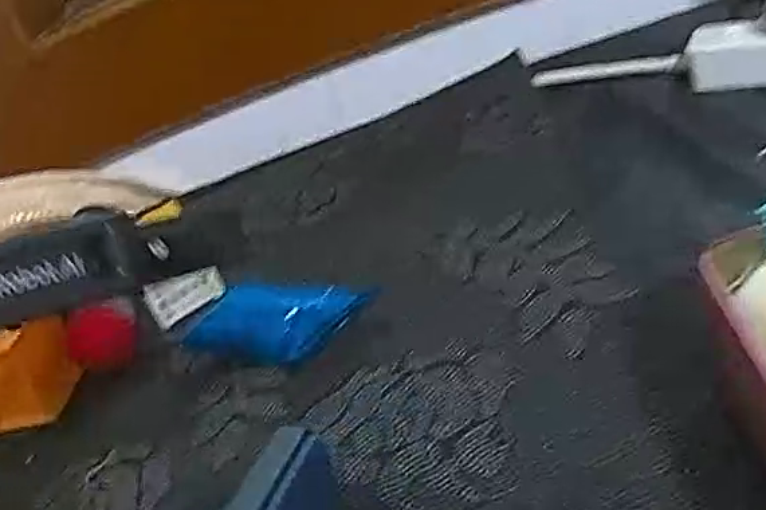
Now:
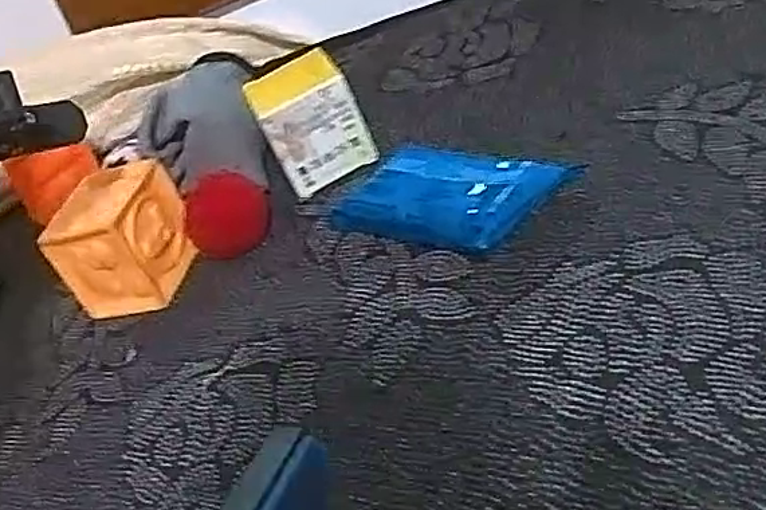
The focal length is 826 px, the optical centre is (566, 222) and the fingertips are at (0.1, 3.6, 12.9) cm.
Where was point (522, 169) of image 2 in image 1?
[326, 295]
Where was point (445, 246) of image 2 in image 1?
[269, 360]
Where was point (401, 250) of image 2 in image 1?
[237, 365]
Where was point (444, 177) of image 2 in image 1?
[267, 305]
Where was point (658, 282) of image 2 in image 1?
[428, 378]
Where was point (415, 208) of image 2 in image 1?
[244, 331]
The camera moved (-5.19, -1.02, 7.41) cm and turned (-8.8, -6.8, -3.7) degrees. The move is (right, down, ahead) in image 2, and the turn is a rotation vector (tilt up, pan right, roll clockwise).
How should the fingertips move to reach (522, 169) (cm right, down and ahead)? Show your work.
Same point in image 1: (326, 295)
Lens distortion: too large to triangulate
Depth by eye ≈ 32.2 cm
Right of the camera = (x - centre x) · depth / focal length = (522 - 566) · 32.2 / 826 = -1.7 cm
Down from the camera = (y - centre y) · depth / focal length = (169 - 222) · 32.2 / 826 = -2.1 cm
Offset = (right, down, depth) - fingertips = (-1.7, -2.1, 32.2) - (0.1, 3.6, 12.9) = (-1.8, -5.7, 19.3) cm
Would closing now pinch that exact spot? no
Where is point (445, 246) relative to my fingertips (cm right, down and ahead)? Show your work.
Same point in image 1: (269, 360)
Lens distortion: too large to triangulate
Depth by eye ≈ 32.0 cm
Right of the camera = (x - centre x) · depth / focal length = (445 - 566) · 32.0 / 826 = -4.7 cm
Down from the camera = (y - centre y) · depth / focal length = (246 - 222) · 32.0 / 826 = 0.9 cm
Offset = (right, down, depth) - fingertips = (-4.7, 0.9, 32.0) - (0.1, 3.6, 12.9) = (-4.8, -2.7, 19.1) cm
Would closing now pinch that exact spot? no
